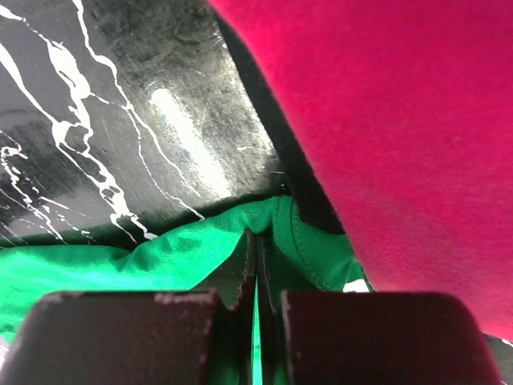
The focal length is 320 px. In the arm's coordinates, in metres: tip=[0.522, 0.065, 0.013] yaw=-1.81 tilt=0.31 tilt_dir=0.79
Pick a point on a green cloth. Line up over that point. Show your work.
Green cloth: pixel (175, 261)
Going straight down, the gripper lands at: (258, 231)
Error right in the image ≈ -0.042 m
Error up in the image ≈ -0.022 m
Image right, in the arm's axes = (cos(yaw), sin(yaw)) = (cos(-1.81), sin(-1.81)) = (-0.237, -0.972)
Image up, in the arm's axes = (-sin(yaw), cos(yaw)) = (0.972, -0.237)
Move = error right × image right + error up × image up = -0.042 × (-0.237, -0.972) + (-0.022) × (0.972, -0.237) = (-0.011, 0.046) m
Goal = tip + move = (0.522, 0.065) + (-0.011, 0.046) = (0.511, 0.111) m
Length of the move = √((-0.011)² + 0.046²) = 0.047 m
Lined up already (within 0.02 m)? 0.047 ≥ 0.02, so no
